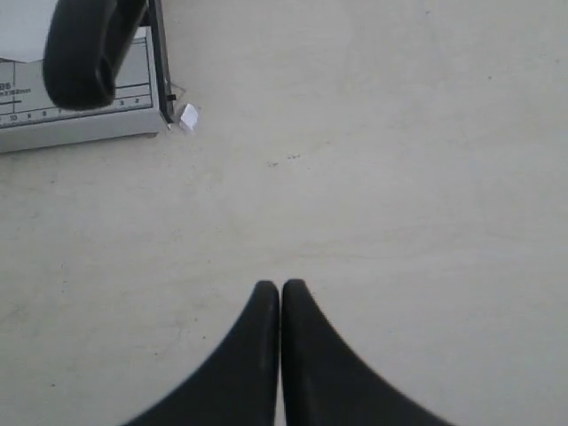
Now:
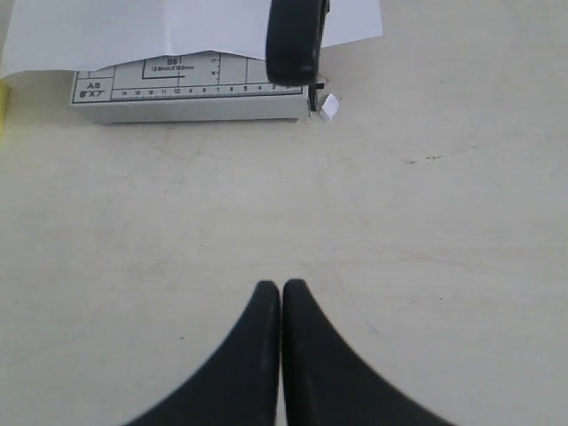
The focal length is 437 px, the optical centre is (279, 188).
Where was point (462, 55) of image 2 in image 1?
[310, 56]
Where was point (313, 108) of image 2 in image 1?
[169, 121]
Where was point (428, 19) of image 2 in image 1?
[275, 24]
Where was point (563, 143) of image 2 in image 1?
[405, 129]
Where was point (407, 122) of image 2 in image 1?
[267, 125]
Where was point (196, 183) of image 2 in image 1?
[52, 214]
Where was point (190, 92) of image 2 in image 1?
[29, 118]
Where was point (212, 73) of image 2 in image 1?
hidden
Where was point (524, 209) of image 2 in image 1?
[379, 194]
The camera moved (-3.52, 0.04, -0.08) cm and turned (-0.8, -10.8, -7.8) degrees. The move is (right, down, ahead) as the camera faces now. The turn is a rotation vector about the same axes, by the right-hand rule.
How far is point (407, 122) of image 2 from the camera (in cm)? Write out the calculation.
Match in image 1: (267, 125)
Lens distortion: small
Corrected for the turn = (267, 125) rotated by (0.8, 10.8, 7.8) degrees = (359, 122)
Disparity in x = 359 − 407 = -48 px
Pixels from centre = 359 − 279 = 80 px
Depth = (focal length × move right − pixels from centre × move ahead) ÷ disparity = (437 × (-3.52) − 80 × (-0.08)) ÷ (-48) = (-1538.24 − (-6.4)) ÷ (-48) = -1531.84 ÷ (-48) = 31.9 cm
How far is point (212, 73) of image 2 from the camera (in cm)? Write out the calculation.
Match in image 1: hidden, so can't triangulate
Estimated depth ≈ 31.8 cm
